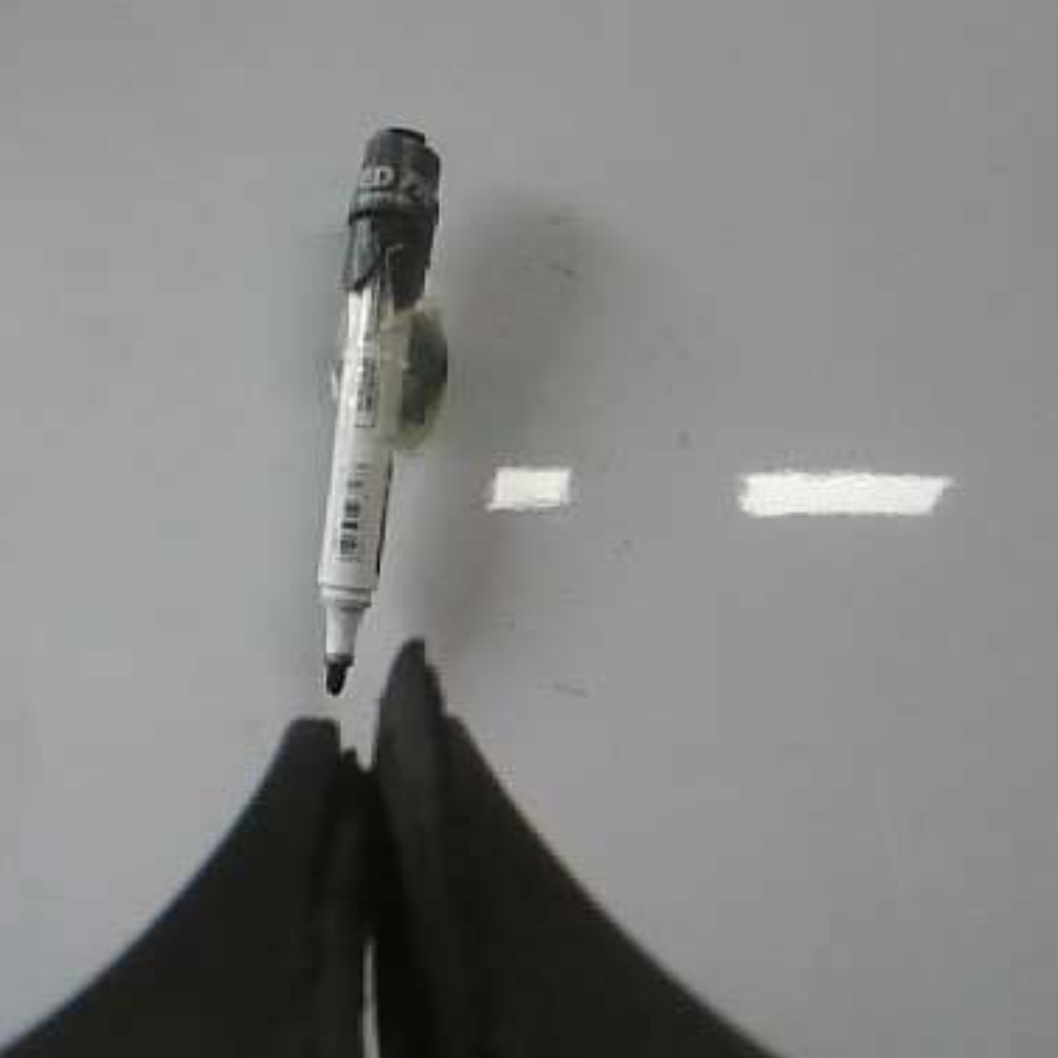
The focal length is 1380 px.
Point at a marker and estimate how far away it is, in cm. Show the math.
Position in the image: (372, 392)
Endpoints: (347, 672), (402, 129)
Span in pixels = √((402 − 347)² + (672 − 129)²) = 546 px
Physical span ≈ 12.8 cm
Depth = focal length × physical span / span in pixels = 1380 × 12.8 / 546 = 32.4 cm
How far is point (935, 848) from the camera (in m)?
0.339
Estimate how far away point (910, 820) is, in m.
0.339
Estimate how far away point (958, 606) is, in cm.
34.2
